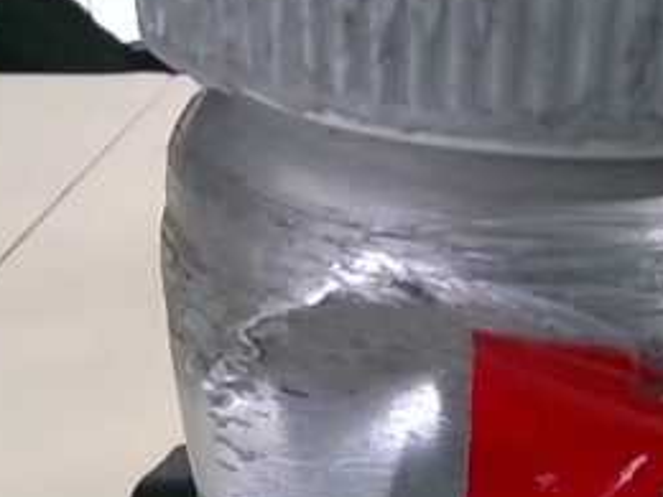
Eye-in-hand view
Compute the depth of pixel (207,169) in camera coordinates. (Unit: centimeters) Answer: Relative to the camera, pixel (207,169) sits at a depth of 6.2 cm.
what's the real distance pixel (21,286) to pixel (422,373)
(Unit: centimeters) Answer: Taking depth into account, pixel (21,286) and pixel (422,373) are 35.3 cm apart.
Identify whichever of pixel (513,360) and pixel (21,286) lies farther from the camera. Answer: Given pixel (513,360) and pixel (21,286), the farther one from the lens is pixel (21,286).
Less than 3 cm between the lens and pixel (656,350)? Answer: no
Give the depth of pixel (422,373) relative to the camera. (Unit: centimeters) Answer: Looking through the camera, pixel (422,373) is about 5.5 cm away.
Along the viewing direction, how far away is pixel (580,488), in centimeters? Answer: In this image, the depth of pixel (580,488) is roughly 5.3 cm.
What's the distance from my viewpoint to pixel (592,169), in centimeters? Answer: The depth of pixel (592,169) is 5.2 cm.
